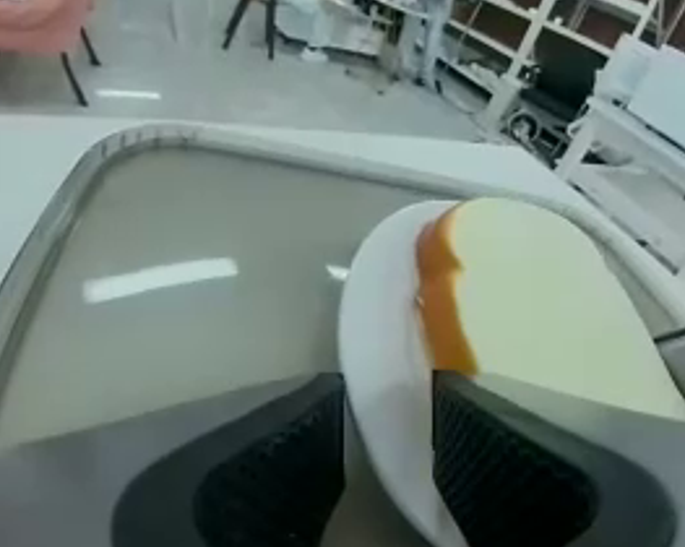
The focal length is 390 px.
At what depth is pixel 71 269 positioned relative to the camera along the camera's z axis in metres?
0.137

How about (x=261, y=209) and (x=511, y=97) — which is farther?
(x=511, y=97)

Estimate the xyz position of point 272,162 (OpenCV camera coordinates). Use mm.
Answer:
(-43, -64, 227)

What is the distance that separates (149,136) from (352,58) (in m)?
3.614

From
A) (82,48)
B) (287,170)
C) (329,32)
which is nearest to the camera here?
(287,170)

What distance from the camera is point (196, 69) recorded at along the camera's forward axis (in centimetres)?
209.1

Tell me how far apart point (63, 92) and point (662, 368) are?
6.935 ft

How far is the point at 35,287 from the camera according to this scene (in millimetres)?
124

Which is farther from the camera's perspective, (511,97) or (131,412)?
(511,97)

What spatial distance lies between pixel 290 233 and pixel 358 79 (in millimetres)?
3067

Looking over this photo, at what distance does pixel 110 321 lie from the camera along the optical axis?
0.130 m

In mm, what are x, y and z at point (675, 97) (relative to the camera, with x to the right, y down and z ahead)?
(1017, -487, 866)

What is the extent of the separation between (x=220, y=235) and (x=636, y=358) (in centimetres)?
18.4

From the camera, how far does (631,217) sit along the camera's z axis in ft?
3.329

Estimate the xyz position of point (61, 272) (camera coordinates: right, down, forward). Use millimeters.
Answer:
(-103, 4, 134)

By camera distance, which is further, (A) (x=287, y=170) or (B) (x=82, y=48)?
(B) (x=82, y=48)

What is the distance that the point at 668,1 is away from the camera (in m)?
2.212

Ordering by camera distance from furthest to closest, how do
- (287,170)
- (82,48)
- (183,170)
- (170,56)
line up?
(170,56)
(82,48)
(287,170)
(183,170)

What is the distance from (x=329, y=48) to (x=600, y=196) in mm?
2970

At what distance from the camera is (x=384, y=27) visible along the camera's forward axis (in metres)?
3.225

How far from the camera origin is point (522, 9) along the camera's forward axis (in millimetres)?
3060

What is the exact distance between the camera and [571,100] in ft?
8.954

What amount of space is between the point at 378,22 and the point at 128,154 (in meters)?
3.762
